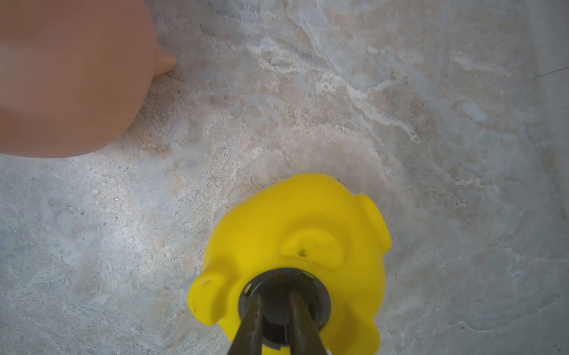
Query: Gripper pointing at the yellow pig seen at 277,221 with under 0.5 inches of offset from its axis?
Result: no
